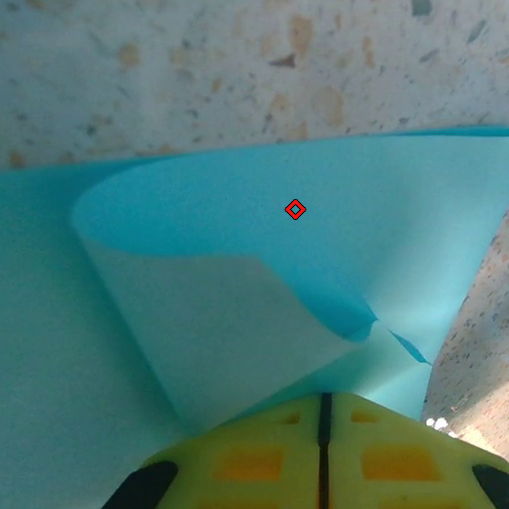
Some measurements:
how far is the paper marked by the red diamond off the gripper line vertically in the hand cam up 0.051 m
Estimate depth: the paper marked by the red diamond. 0.059 m
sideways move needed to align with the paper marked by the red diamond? left 0.004 m
